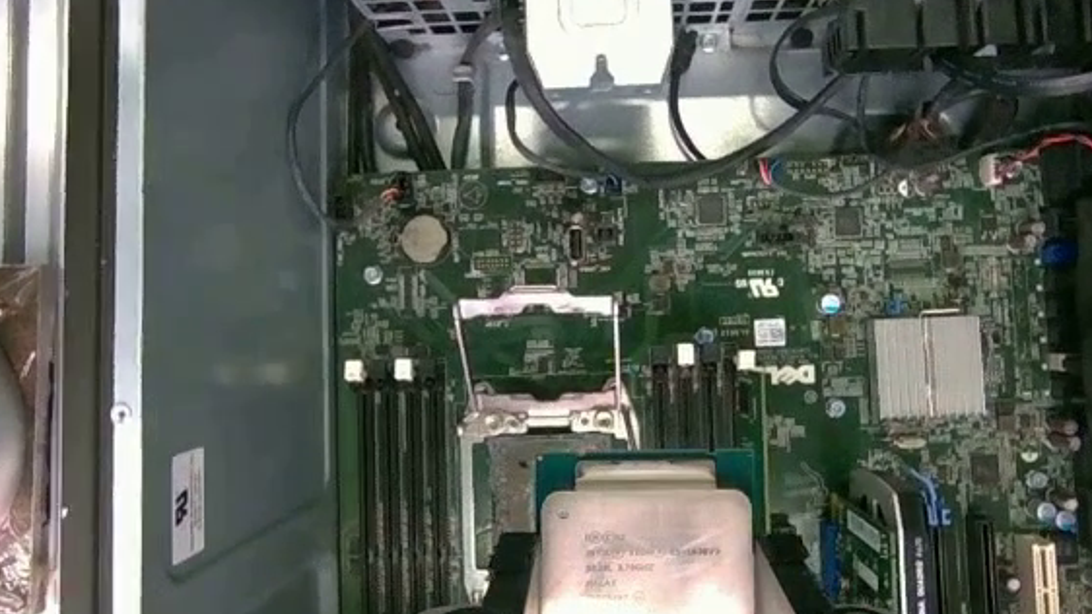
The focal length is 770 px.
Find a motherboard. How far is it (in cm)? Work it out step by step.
Position in the image: (844, 327)
Edges: (338, 396), (1063, 411)
Size in pixels = sqrt((1063 - 338)**2 + (411 - 396)**2) = 725 px
Physical size ~ 30.6 cm
Distance from the camera = focal length * physical size / size in pixels = 770 * 30.6 / 725 = 32.5 cm
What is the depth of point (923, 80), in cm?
33.0
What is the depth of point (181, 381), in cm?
21.5
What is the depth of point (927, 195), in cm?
32.9
